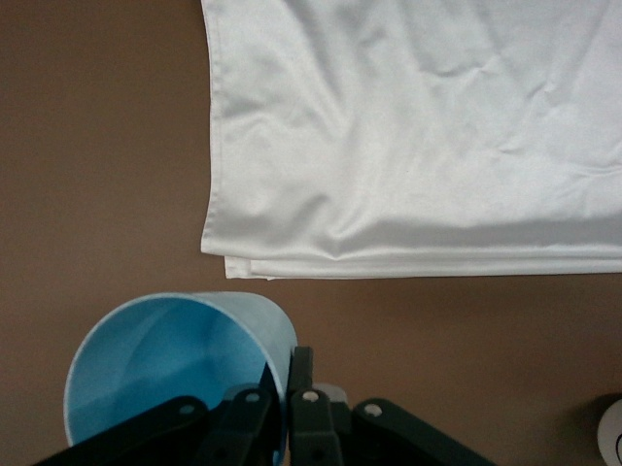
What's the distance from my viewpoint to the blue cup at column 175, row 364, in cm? 17.7 centimeters
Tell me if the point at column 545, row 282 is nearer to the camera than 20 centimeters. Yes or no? No
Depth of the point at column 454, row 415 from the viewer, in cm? 39.9 centimeters
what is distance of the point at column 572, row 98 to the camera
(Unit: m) 0.379 meters
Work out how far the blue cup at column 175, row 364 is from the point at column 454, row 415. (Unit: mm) 335 millimeters
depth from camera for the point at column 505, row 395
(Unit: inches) 15.5 inches
